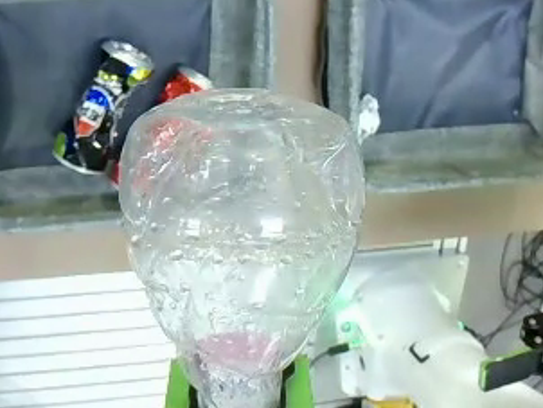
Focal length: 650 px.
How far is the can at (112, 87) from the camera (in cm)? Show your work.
Actual size ≈ 11.9 cm
Edge pixels: (74, 167), (134, 44)
Apparent size = √((134 - 74)² + (167 - 44)²) = 137 px
Distance = focal length · actual size / apparent size = 650 · 11.9 / 137 = 56.5 cm
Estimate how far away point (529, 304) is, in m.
2.041
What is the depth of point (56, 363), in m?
0.877
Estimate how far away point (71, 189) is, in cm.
61.8
